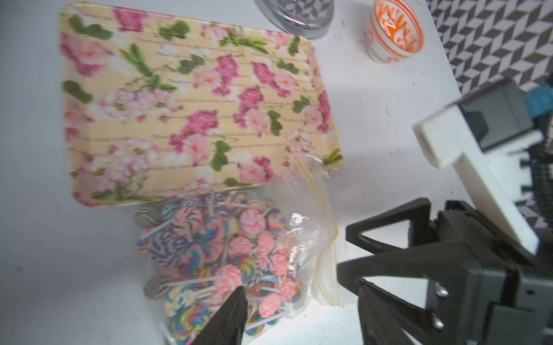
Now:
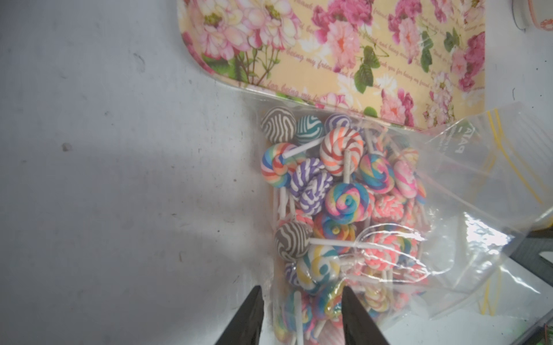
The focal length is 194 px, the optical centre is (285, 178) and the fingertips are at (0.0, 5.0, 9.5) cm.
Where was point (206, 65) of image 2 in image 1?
[92, 201]
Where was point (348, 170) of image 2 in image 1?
[188, 234]
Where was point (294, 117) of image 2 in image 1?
[155, 210]
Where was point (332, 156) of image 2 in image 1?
[178, 228]
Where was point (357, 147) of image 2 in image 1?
[195, 217]
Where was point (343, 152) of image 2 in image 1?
[185, 223]
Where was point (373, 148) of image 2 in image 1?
[215, 211]
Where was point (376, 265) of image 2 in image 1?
[224, 289]
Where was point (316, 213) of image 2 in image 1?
[178, 264]
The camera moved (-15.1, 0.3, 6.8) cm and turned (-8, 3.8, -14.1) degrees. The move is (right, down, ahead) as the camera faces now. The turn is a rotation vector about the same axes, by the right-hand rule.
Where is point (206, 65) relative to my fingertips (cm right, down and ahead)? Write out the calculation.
Same point in image 1: (92, 201)
Lens distortion: small
Corrected for the turn = (92, 201) rotated by (8, -3.8, 14.1) degrees = (66, 121)
Parallax in x = 66 - 206 = -140 px
Pixels from centre = 66 - 285 = -219 px
Depth = (focal length × move right - pixels from centre × move ahead) / parallax = (194 × (-15.1) - (-219) × 6.8) / (-140) = (-2929.4 - (-1489.2)) / (-140) = -1440.2 / (-140) = 10.3 cm
Right of the camera ≈ -4.2 cm
Down from the camera ≈ -5.6 cm
From the fingertips = (right, down, depth) - fingertips = (-4.2, -5.6, 10.3) - (0.0, 5.0, 9.5) = (-4.2, -10.6, 0.8) cm
If I closed now, would that point be between the fingertips? no
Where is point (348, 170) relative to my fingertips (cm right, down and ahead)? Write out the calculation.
Same point in image 1: (188, 234)
Lens distortion: small
Corrected for the turn = (188, 234) rotated by (8, -3.8, 14.1) degrees = (166, 180)
Parallax in x = 166 - 348 = -182 px
Pixels from centre = 166 - 285 = -119 px
Depth = (focal length × move right - pixels from centre × move ahead) / parallax = (194 × (-15.1) - (-119) × 6.8) / (-182) = (-2929.4 - (-809.2)) / (-182) = -2120.2 / (-182) = 11.6 cm
Right of the camera = (x - centre x) × depth / focal length = (348 - 285) × 11.6 / 194 = 3.8 cm
Down from the camera = (y - centre y) × depth / focal length = (170 - 178) × 11.6 / 194 = -0.5 cm
From the fingertips = (right, down, depth) - fingertips = (3.8, -0.5, 11.6) - (0.0, 5.0, 9.5) = (3.8, -5.5, 2.1) cm
If I closed now, would that point be between the fingertips? no
